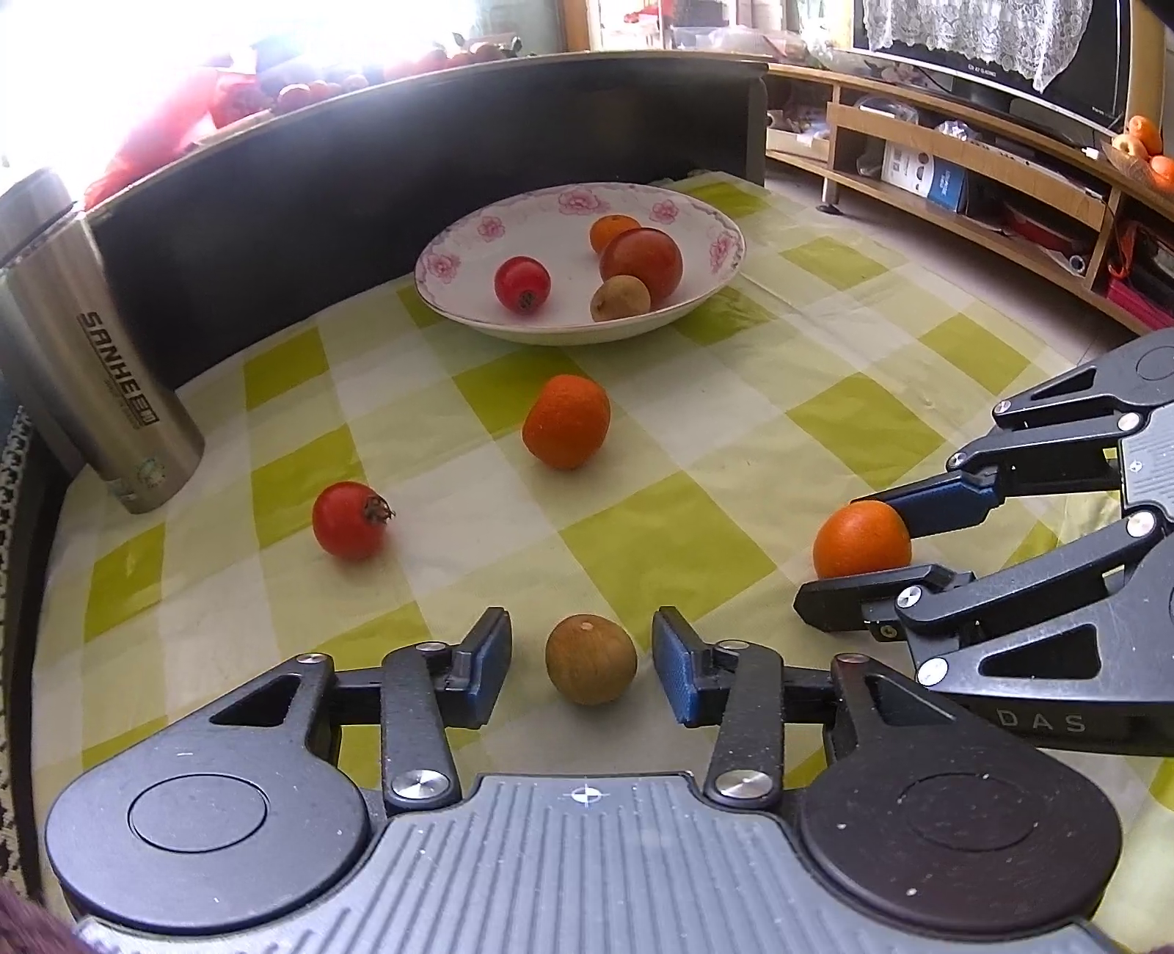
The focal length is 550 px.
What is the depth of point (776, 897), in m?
0.04
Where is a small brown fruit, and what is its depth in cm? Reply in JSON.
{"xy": [591, 660], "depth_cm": 13.4}
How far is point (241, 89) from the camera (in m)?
0.38
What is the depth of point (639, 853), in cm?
4.9
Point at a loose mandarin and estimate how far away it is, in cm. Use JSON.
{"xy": [566, 421], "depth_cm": 19.7}
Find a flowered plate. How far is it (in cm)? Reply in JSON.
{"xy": [455, 279], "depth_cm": 29.3}
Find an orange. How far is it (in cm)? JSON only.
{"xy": [863, 539], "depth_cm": 14.9}
